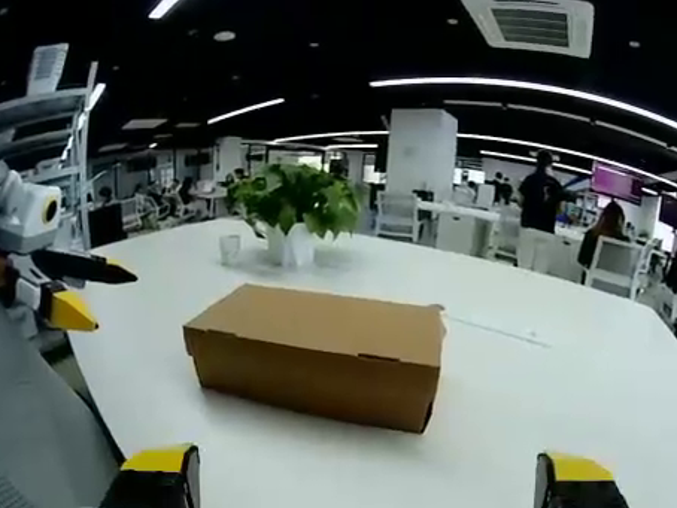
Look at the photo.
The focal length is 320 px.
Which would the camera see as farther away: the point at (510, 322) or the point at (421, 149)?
point at (421, 149)
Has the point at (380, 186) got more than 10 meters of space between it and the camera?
No
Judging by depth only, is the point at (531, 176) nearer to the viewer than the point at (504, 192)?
Yes
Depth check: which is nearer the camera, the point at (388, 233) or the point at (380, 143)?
point at (388, 233)
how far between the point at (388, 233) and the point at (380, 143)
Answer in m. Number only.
2.8
